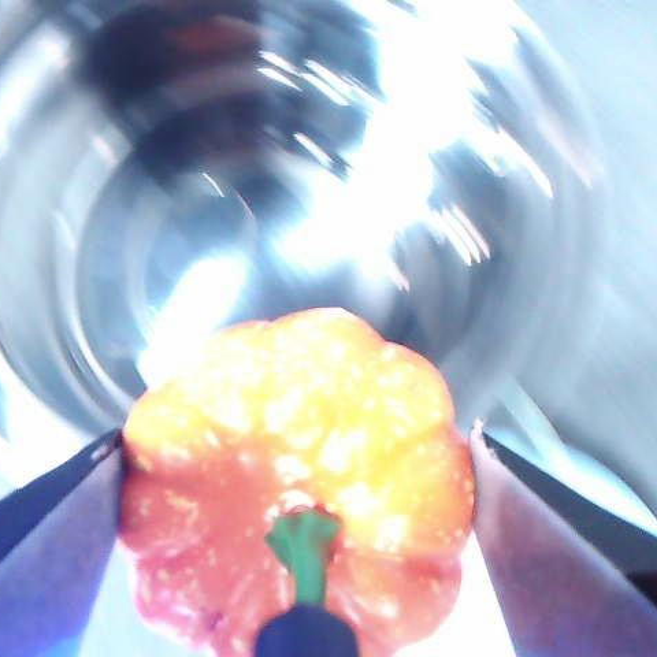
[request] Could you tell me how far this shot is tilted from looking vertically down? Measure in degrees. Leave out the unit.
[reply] 6
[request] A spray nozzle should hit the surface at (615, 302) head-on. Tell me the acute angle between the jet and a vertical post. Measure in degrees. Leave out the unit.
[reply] 0
